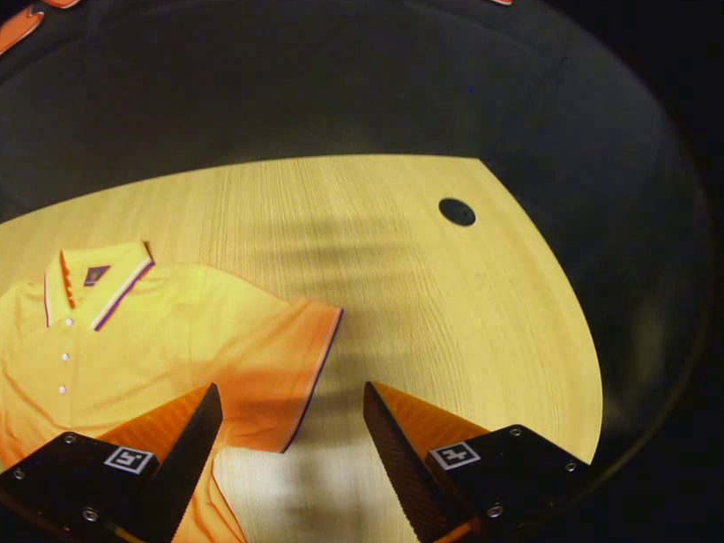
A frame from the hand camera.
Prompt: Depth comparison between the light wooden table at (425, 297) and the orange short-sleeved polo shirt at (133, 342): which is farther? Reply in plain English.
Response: The light wooden table, by depth.

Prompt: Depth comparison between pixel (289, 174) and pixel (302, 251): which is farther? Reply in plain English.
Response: Pixel (289, 174), by depth.

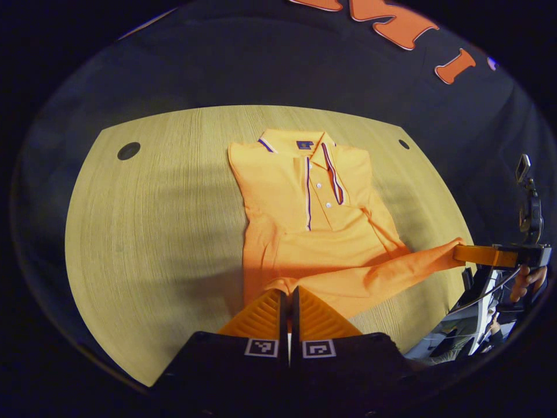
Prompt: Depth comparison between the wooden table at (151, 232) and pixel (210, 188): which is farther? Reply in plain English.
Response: Pixel (210, 188), by depth.

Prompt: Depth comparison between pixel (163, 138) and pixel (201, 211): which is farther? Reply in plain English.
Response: Pixel (163, 138), by depth.

